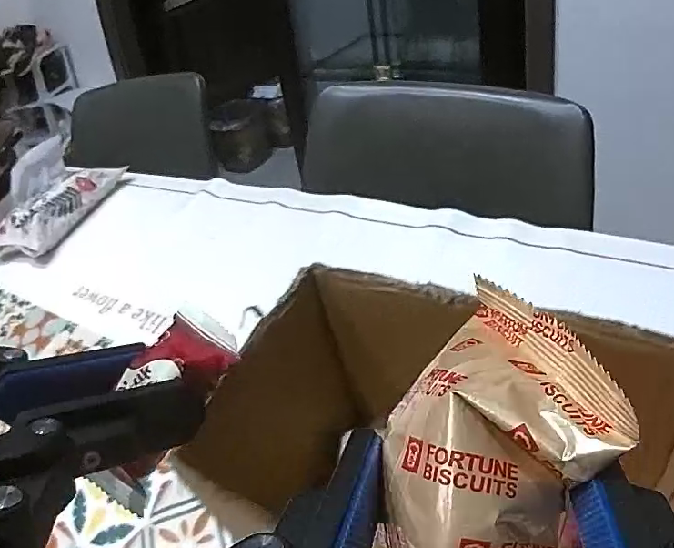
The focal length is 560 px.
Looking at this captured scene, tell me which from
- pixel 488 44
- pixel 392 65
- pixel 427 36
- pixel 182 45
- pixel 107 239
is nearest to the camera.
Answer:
pixel 107 239

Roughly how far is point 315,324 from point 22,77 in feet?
6.960

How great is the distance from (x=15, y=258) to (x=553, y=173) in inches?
30.99

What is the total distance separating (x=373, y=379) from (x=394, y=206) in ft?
1.036

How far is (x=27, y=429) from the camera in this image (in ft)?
0.370

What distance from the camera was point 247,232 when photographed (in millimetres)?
679

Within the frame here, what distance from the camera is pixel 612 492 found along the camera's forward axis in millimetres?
83

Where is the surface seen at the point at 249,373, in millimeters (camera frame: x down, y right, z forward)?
(52, -48, 297)

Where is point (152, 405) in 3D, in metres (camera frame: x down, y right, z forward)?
(0.034, -0.051, 0.142)

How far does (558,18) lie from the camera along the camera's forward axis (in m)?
1.103

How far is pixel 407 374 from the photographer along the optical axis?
0.353 m

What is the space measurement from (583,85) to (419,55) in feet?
1.584

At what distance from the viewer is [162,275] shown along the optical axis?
25.53 inches

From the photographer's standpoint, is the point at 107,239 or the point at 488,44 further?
the point at 488,44

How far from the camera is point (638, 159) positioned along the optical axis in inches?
47.56

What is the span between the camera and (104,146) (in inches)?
38.93

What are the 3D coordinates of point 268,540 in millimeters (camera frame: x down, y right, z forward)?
(41, -12, 81)

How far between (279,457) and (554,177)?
1.422 ft

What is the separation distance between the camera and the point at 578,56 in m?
1.136

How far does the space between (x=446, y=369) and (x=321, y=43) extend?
64.98 inches

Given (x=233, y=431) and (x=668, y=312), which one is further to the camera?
(x=668, y=312)

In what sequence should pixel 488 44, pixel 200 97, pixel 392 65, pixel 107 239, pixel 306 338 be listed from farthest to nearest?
pixel 392 65, pixel 488 44, pixel 200 97, pixel 107 239, pixel 306 338

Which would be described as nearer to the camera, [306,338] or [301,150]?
[306,338]
